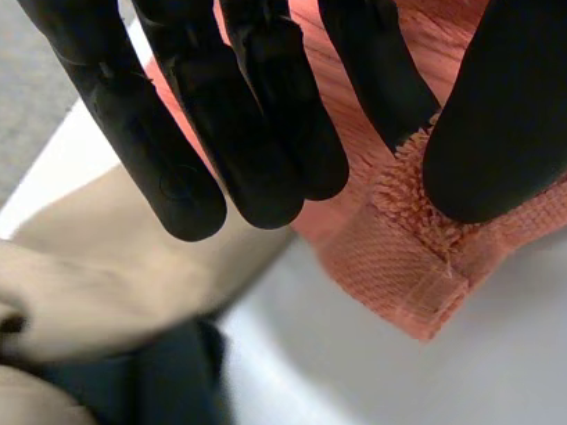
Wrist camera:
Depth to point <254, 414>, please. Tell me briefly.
The camera is separated from point <254, 414> by 0.16 metres.
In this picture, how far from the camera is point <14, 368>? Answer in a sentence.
As far as I can tell, point <14, 368> is 0.17 metres from the camera.
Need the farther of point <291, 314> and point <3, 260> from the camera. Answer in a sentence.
Of the two, point <291, 314> and point <3, 260>, the farther is point <3, 260>.
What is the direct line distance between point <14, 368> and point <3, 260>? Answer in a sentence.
Taking depth into account, point <14, 368> and point <3, 260> are 0.05 metres apart.
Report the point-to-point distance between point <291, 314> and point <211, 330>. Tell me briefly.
The straight-line distance between point <291, 314> and point <211, 330> is 0.03 metres.
